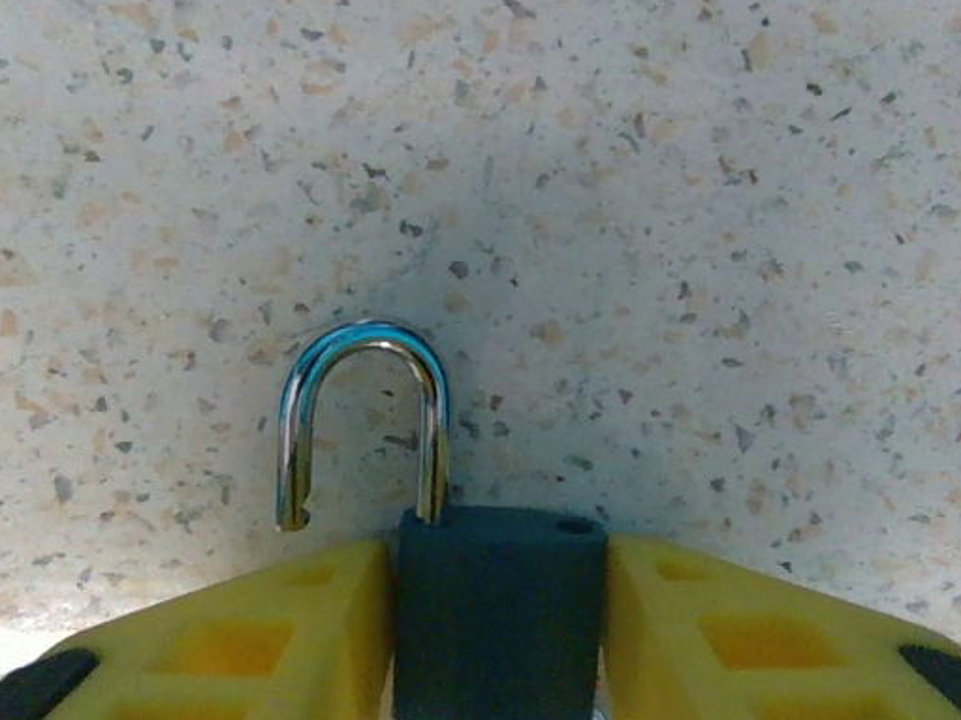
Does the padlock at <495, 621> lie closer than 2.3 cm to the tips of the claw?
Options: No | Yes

Yes

